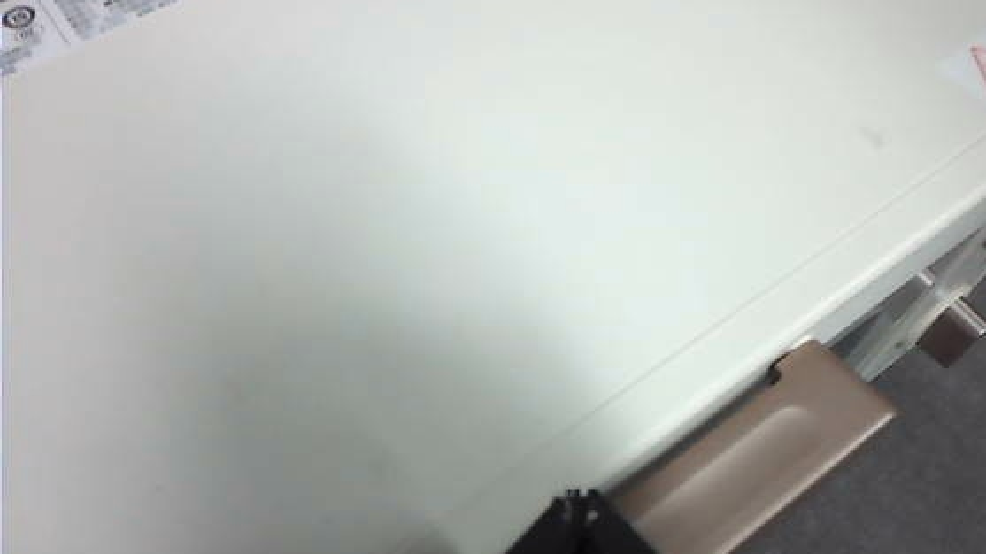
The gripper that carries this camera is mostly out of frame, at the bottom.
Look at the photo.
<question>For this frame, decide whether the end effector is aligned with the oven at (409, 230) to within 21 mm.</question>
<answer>No.</answer>
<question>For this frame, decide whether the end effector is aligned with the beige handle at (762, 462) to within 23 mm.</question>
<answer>No.</answer>
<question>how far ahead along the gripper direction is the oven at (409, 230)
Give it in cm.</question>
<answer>About 7.9 cm.</answer>
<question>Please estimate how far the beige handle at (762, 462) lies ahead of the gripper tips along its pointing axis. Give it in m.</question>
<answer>About 0.044 m.</answer>
